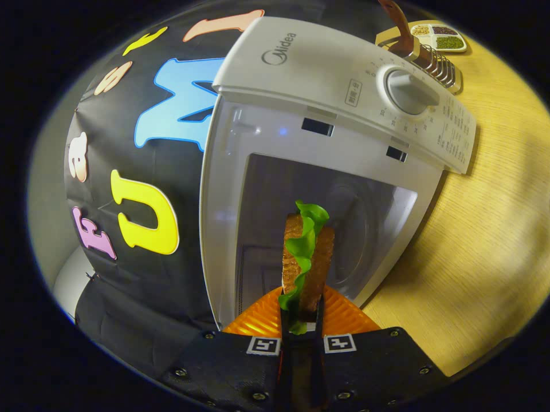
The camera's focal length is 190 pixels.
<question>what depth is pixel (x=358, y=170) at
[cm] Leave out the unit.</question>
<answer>12.2</answer>
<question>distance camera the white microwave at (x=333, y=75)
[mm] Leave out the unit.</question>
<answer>66</answer>
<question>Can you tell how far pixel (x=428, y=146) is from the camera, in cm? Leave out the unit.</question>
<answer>8.9</answer>
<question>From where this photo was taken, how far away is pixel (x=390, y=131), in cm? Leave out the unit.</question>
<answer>8.7</answer>
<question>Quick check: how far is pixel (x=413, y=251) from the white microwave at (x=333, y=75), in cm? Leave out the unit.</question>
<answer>24.7</answer>
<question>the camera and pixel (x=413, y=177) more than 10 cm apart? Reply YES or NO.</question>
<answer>YES.</answer>
